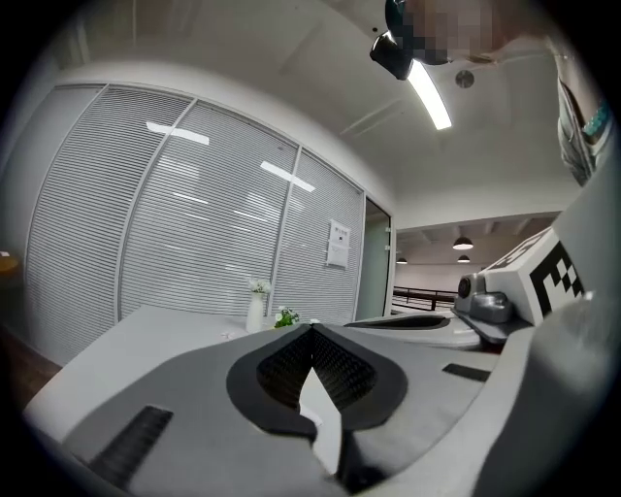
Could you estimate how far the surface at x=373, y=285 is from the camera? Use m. 2.47 m
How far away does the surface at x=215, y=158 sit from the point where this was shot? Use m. 0.92 m
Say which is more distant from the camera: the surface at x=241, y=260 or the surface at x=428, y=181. the surface at x=428, y=181
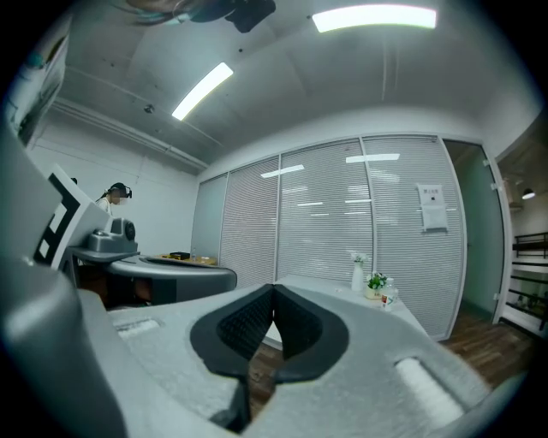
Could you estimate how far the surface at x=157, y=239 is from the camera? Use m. 2.08 m
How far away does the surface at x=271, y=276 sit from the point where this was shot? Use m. 1.58 m
